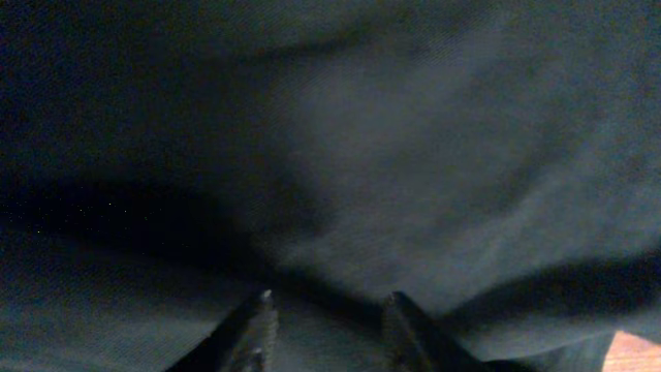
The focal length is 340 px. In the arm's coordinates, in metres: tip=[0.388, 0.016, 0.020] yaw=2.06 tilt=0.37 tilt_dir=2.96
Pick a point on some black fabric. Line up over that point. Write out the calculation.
Black fabric: at (338, 153)
Going straight down, the gripper lands at: (309, 269)
Gap right in the image ≈ 0.010 m
Gap up in the image ≈ 0.042 m
Image right, in the arm's axes = (cos(yaw), sin(yaw)) = (cos(2.06), sin(2.06)) = (-0.470, 0.883)
Image up, in the arm's axes = (-sin(yaw), cos(yaw)) = (-0.883, -0.470)
Move = gap right · image right + gap up · image up = 0.010 · (-0.470, 0.883) + 0.042 · (-0.883, -0.470) = (-0.042, -0.011) m
New position = tip + move = (0.388, 0.016) + (-0.042, -0.011) = (0.346, 0.005) m
Distance to move = √((-0.042)² + (-0.011)²) = 0.043 m
Lined up before moving (within 0.02 m)? 0.043 ≥ 0.02, so no
